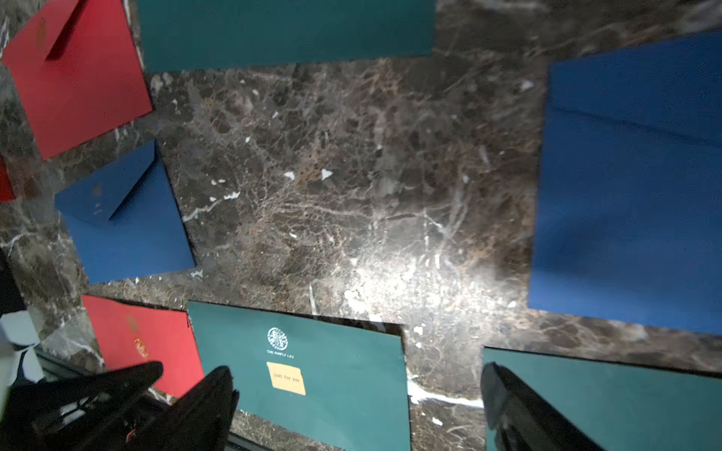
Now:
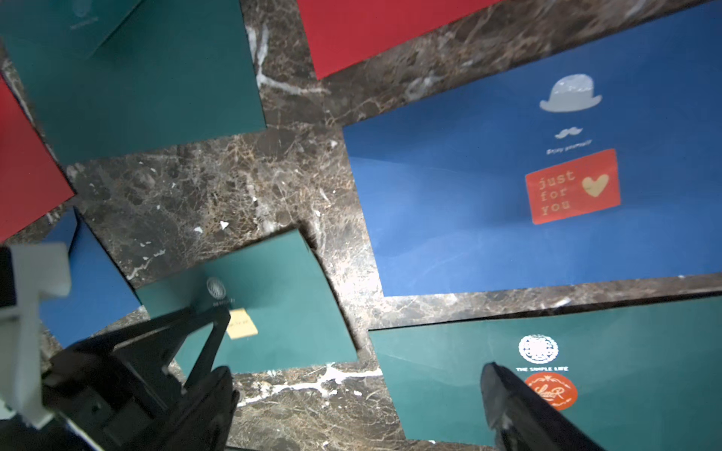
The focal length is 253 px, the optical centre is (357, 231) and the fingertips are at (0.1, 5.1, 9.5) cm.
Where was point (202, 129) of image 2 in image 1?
[337, 44]
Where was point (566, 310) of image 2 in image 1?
out of view
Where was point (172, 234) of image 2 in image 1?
[255, 176]
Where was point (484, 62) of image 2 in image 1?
out of view
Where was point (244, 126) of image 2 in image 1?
[397, 47]
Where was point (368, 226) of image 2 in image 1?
[537, 209]
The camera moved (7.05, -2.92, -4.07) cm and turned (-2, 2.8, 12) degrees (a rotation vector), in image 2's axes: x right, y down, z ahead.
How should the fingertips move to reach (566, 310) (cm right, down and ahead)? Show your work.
In image 1: out of view, so can't triangulate
Estimated depth ≈ 15.1 cm
Right of the camera ≈ 12.5 cm
Down from the camera ≈ 4.4 cm
Offset = (right, down, depth) - fingertips = (12.5, 4.4, 15.1) - (0.1, 5.1, 9.5) = (12.4, -0.7, 5.6) cm
Between the fingers? no
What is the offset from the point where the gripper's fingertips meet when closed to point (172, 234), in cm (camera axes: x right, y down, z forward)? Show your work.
In image 1: (255, 176)
Lens distortion: small
With the camera's turn undone = (255, 176) rotated by (2, -2.8, -12) degrees = (229, 190)
Shift in x = 229 - 172 = 57 px
Pixels from centre = 229 - 357 = -128 px
Depth = (focal length · move right - pixels from centre · move ahead) / shift = (253 · 7.05 - (-128) · (-4.07)) / 57 = (1783.65 - 520.96) / 57 = 1262.69 / 57 = 22.2 cm
Right of the camera = (x - centre x) · depth / focal length = (172 - 357) · 22.2 / 253 = -16.2 cm
Down from the camera = (y - centre y) · depth / focal length = (234 - 231) · 22.2 / 253 = 0.3 cm
Offset = (right, down, depth) - fingertips = (-16.2, 0.3, 22.2) - (0.1, 5.1, 9.5) = (-16.3, -4.8, 12.7) cm
Between the fingers? no
